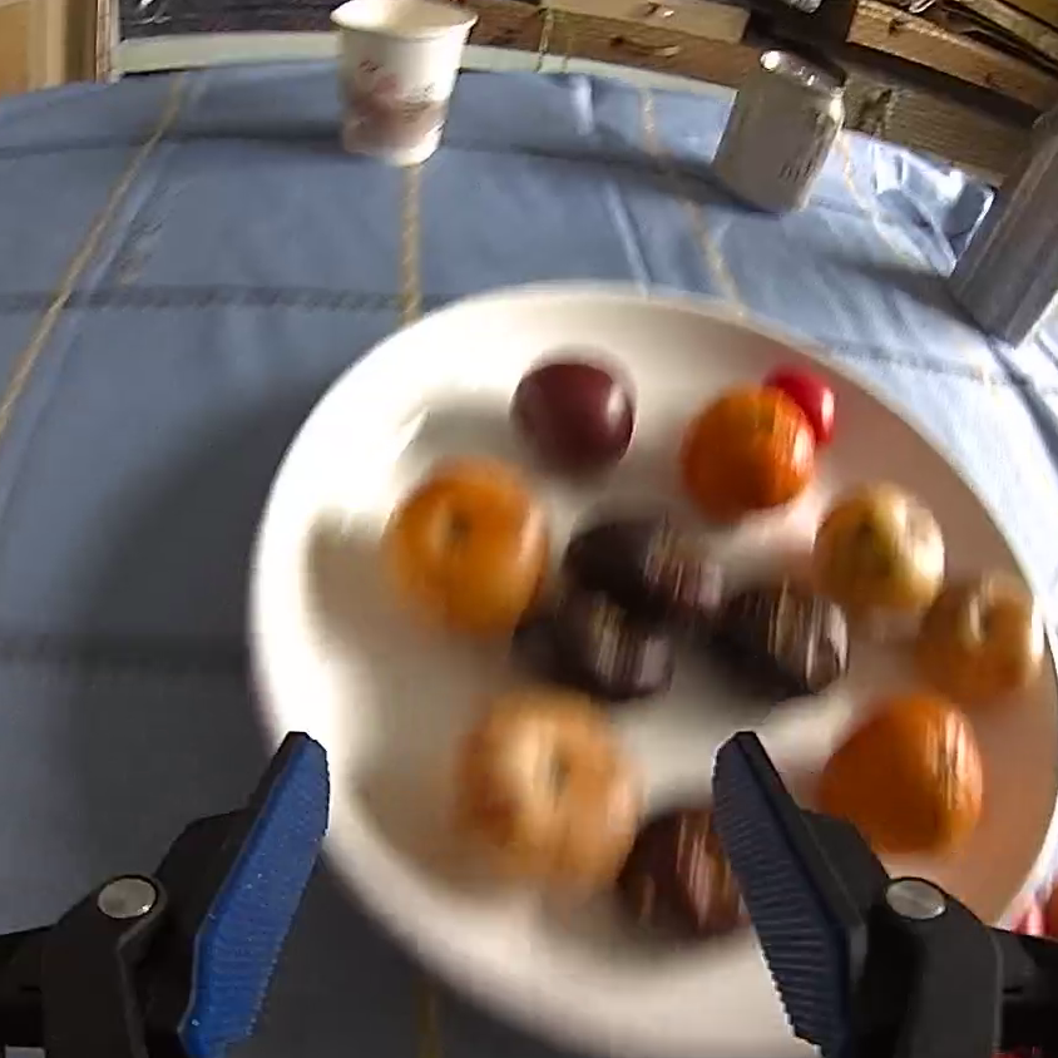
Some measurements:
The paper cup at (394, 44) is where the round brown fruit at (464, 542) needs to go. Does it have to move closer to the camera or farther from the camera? farther
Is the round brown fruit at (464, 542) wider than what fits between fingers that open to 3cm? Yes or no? Yes.
